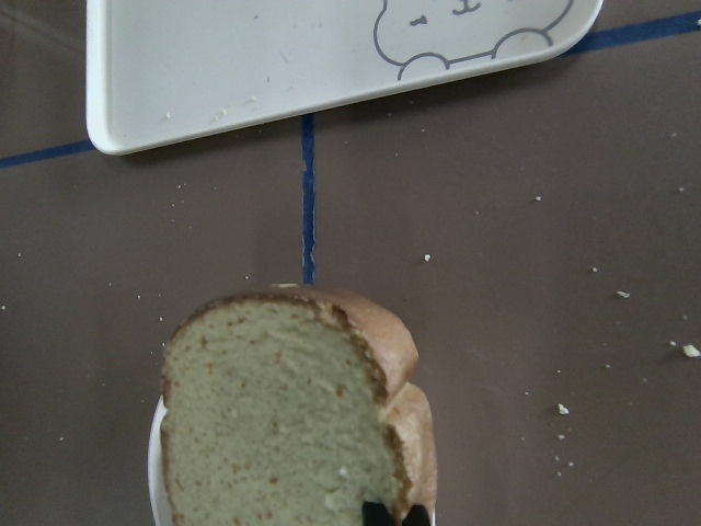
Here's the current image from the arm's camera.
Can you see whether point x=657, y=71 or point x=118, y=390 is farther from the camera?
point x=118, y=390

Figure out whether point x=25, y=76 or point x=251, y=22 is nearer the camera.
point x=251, y=22

Find the real distance, not the image one, between point x=146, y=105 and point x=251, y=22. Answer in mm. No need to be exact.
110

How far from point x=555, y=416 is point x=515, y=29 in mm? No need to be exact.
213

I'd like to know the distance between point x=657, y=71 and point x=25, y=76. Answer in mm. No need to be exact.
513

What's the extra depth of point x=146, y=105 beyond point x=515, y=29 in mm? No need to be exact.
117

Quick one: depth of point x=555, y=416 in mm? No need to be exact.
266

